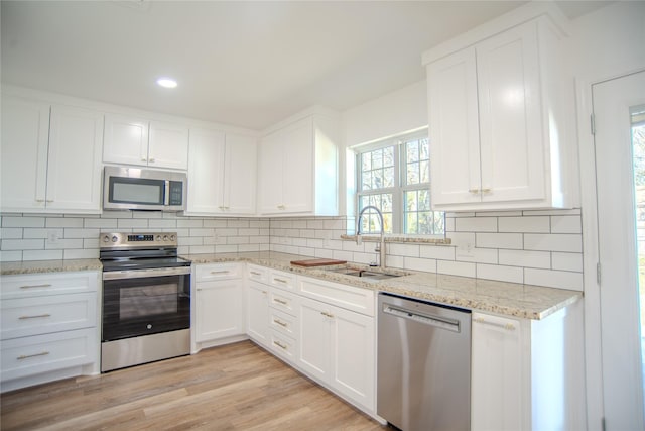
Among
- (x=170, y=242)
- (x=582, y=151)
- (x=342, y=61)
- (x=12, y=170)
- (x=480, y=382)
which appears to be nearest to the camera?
(x=480, y=382)

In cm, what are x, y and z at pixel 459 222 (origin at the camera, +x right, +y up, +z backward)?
(95, -5, -228)

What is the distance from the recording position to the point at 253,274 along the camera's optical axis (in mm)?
3309

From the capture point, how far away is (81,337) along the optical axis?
8.65 feet

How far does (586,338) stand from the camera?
174cm

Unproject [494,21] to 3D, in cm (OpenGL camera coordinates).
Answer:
(95, 107, -181)

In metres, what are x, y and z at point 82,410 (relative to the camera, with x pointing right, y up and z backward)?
(-1.60, -1.30, -2.19)

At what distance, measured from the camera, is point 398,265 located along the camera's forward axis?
2639mm

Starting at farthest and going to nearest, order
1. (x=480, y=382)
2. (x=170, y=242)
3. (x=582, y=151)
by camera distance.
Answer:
1. (x=170, y=242)
2. (x=582, y=151)
3. (x=480, y=382)

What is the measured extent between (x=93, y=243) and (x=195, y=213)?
3.20 feet

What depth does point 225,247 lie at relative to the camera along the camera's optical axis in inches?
158

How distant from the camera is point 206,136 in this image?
3.60 meters

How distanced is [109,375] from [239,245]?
185 centimetres

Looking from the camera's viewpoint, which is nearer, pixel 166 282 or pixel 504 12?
pixel 504 12

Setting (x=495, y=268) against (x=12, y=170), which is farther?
(x=12, y=170)

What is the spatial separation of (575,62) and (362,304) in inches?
72.6

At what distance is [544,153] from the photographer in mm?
1635

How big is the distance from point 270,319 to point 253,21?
2.35 metres

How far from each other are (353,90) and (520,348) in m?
2.19

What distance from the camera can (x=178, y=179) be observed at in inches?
133

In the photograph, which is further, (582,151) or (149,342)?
(149,342)

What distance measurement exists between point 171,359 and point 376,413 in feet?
6.45

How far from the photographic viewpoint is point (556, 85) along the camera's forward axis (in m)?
1.74
